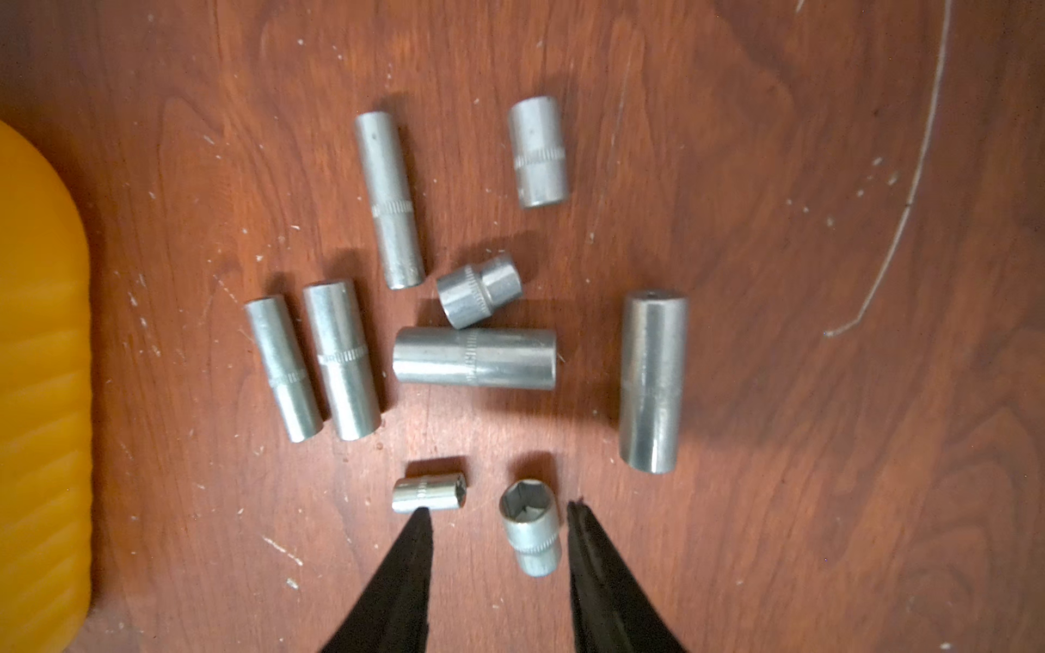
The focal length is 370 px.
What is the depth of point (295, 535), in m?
0.146
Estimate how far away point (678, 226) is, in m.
0.102
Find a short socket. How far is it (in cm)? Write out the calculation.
Location: (532, 534)
Edges: (507, 536), (559, 520)
Apparent span = sqrt((559 - 507)**2 + (536 - 520)**2) = 54 px
Physical span ~ 1.7 cm
Depth = focal length * physical span / apparent span = 370 * 1.7 / 54 = 11.6 cm
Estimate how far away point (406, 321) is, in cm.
12.0
